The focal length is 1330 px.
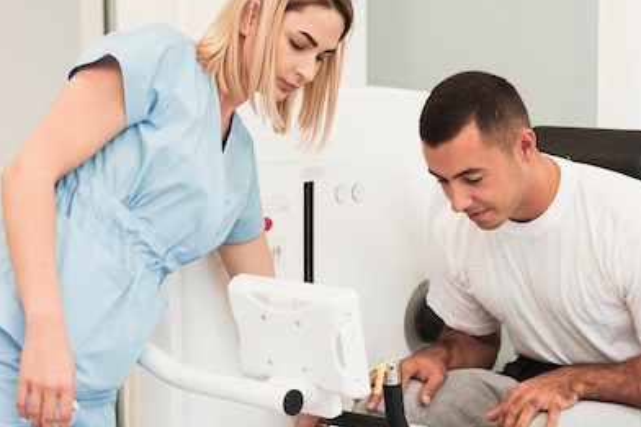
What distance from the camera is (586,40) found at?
8.57 feet

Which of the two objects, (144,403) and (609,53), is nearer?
(144,403)

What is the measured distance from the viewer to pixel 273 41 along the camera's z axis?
1871 mm

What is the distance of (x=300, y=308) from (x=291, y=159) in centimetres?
47

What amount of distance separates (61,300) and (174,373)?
0.83 ft

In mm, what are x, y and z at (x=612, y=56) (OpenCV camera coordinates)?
(568, -306, 2583)

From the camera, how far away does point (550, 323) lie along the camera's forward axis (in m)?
2.17

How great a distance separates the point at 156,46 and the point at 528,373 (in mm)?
879

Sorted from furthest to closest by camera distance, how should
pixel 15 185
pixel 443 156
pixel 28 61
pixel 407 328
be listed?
1. pixel 28 61
2. pixel 407 328
3. pixel 443 156
4. pixel 15 185

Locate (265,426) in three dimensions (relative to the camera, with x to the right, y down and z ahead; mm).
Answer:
(-91, 352, 2205)

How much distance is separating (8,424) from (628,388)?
93 cm

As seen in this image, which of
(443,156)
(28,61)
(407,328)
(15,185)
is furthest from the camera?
(28,61)

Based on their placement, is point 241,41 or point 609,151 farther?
point 609,151

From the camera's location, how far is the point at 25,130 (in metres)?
3.90

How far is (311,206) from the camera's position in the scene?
2.26 m

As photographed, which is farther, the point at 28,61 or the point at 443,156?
the point at 28,61

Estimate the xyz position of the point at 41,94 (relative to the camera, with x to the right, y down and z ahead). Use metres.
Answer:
(-0.80, -0.34, 3.90)

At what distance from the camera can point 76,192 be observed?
183 cm

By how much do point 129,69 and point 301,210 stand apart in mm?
542

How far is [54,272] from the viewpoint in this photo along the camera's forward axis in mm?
1706

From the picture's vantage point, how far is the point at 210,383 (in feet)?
6.14

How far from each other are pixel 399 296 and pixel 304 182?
32cm

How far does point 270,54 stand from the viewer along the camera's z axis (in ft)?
6.16
